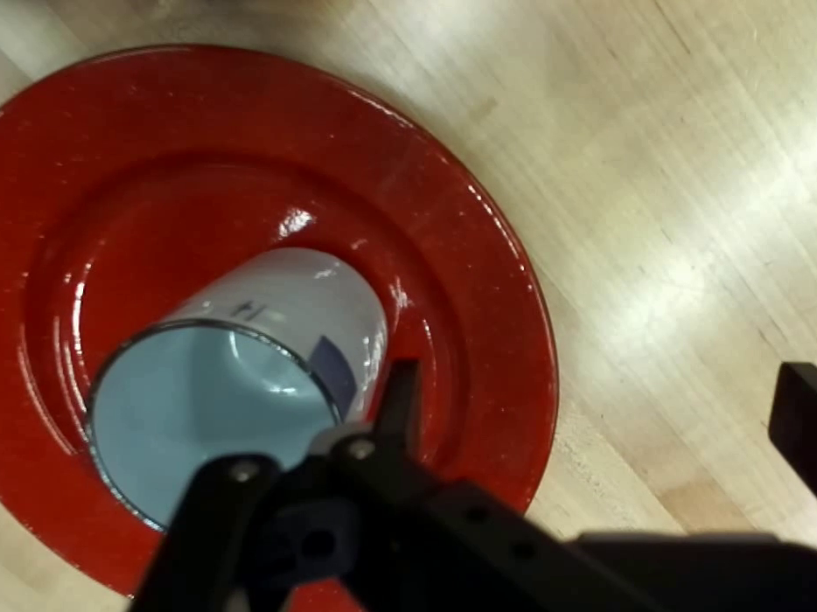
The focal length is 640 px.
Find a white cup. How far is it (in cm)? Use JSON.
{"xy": [248, 372], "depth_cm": 26.7}
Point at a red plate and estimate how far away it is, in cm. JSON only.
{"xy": [178, 158], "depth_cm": 24.1}
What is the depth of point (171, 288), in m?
0.27
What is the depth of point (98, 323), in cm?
27.1
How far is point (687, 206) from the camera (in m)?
0.25
